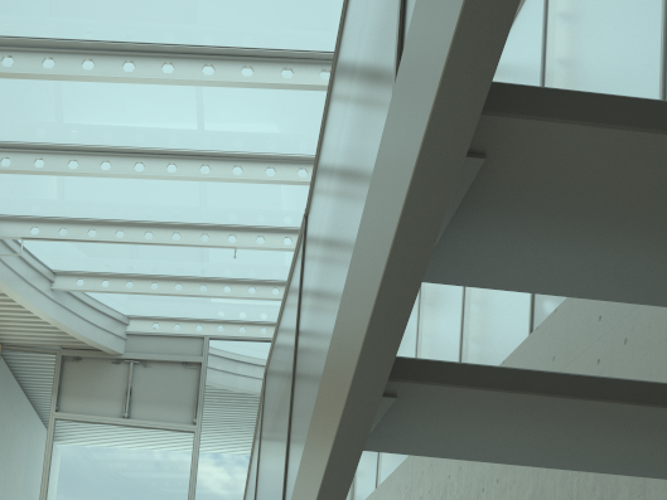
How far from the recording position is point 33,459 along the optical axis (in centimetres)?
1398

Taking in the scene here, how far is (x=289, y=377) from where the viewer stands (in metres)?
3.02

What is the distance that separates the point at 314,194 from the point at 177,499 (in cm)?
1188

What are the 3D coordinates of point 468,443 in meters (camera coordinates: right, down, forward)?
(0.25, 0.35, 1.94)

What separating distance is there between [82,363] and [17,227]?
11.5 feet

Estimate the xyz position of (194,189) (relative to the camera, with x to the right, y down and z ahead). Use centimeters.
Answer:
(-138, -57, 1097)

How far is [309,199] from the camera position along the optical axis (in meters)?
2.96

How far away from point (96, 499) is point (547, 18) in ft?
30.6

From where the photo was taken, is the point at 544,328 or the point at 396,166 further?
the point at 544,328

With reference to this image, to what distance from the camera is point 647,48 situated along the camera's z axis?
5.27 meters

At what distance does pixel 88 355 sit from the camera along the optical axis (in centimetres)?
1459

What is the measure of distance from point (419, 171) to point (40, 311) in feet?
40.1

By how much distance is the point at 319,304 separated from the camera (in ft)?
7.67

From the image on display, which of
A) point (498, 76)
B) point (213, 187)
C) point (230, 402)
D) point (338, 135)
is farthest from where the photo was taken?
point (230, 402)

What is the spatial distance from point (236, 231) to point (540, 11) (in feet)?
17.4

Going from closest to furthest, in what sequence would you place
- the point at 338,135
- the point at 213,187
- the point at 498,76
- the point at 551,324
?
the point at 338,135
the point at 551,324
the point at 498,76
the point at 213,187

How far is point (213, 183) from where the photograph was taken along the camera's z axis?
35.6 ft

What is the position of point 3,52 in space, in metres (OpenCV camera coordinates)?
(-2.49, -1.45, 8.49)

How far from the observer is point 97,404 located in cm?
1443

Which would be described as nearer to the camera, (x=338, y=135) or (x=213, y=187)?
(x=338, y=135)

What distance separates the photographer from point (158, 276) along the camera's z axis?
43.6ft

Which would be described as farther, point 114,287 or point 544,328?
point 114,287

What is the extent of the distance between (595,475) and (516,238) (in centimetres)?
361
